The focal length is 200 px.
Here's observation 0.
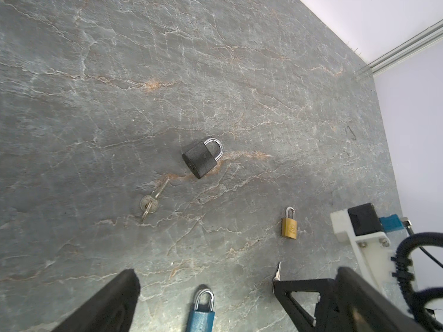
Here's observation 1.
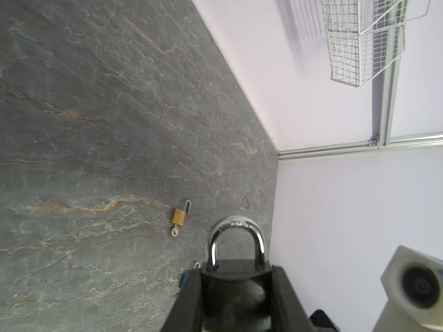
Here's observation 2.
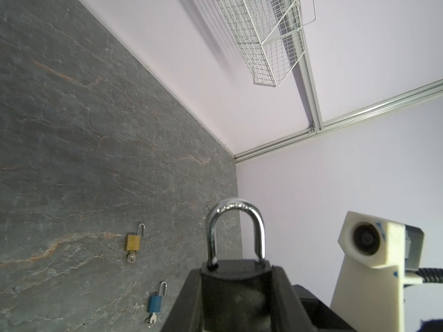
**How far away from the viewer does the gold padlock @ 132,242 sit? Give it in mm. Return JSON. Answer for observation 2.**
{"estimate_mm": 366}

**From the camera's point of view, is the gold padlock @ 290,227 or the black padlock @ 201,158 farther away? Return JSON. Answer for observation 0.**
{"estimate": "gold padlock"}

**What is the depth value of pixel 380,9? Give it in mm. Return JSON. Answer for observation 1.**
{"estimate_mm": 395}

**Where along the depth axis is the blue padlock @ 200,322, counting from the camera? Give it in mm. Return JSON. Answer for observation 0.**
{"estimate_mm": 189}

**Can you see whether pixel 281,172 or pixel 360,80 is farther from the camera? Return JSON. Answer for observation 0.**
{"estimate": "pixel 360,80"}

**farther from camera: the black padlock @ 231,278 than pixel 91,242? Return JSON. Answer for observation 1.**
{"estimate": false}

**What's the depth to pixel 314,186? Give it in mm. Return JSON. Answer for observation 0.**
{"estimate_mm": 343}

